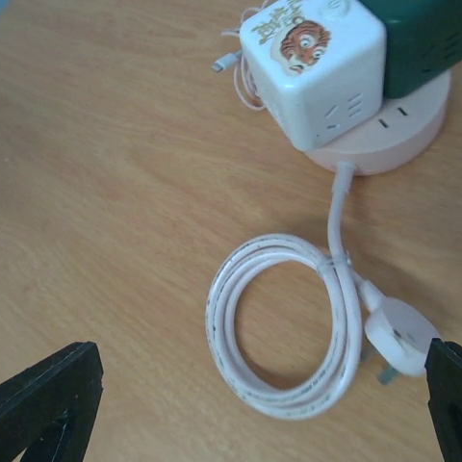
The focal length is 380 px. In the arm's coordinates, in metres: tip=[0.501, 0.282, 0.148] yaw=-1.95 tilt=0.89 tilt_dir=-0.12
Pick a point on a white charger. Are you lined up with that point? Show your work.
White charger: at (315, 53)
Spot straight below the gripper: (327, 375)
Offset right in the picture ≈ 0.015 m (as if seen from straight overhead; perspective puts the point's pixel left of the landing spot)
Offset up in the picture ≈ 0.132 m
Picture right, in the arm's axes = (cos(yaw), sin(yaw)) = (cos(-1.95), sin(-1.95)) = (-0.370, -0.929)
Picture up, in the arm's axes = (-sin(yaw), cos(yaw)) = (0.929, -0.370)
Move = offset right · picture right + offset up · picture up = 0.015 · (-0.370, -0.929) + 0.132 · (0.929, -0.370) = (0.117, -0.063) m
Goal = tip + move = (0.501, 0.282) + (0.117, -0.063) = (0.618, 0.219) m
Distance to move = √(0.117² + (-0.063)²) = 0.133 m
Lined up (within 0.02 m)? 0.133 ≥ 0.02, so no
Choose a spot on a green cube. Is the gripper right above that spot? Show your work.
Green cube: at (430, 33)
Spot straight below the gripper: (327, 375)
Offset right in the picture ≈ 0.067 m
Offset up in the picture ≈ 0.148 m
Picture right, in the arm's axes = (cos(yaw), sin(yaw)) = (cos(-1.95), sin(-1.95)) = (-0.370, -0.929)
Picture up, in the arm's axes = (-sin(yaw), cos(yaw)) = (0.929, -0.370)
Move = offset right · picture right + offset up · picture up = 0.067 · (-0.370, -0.929) + 0.148 · (0.929, -0.370) = (0.113, -0.117) m
Goal = tip + move = (0.501, 0.282) + (0.113, -0.117) = (0.614, 0.165) m
Distance to move = √(0.113² + (-0.117)²) = 0.163 m
Lined up (within 0.02 m)? 0.163 ≥ 0.02, so no
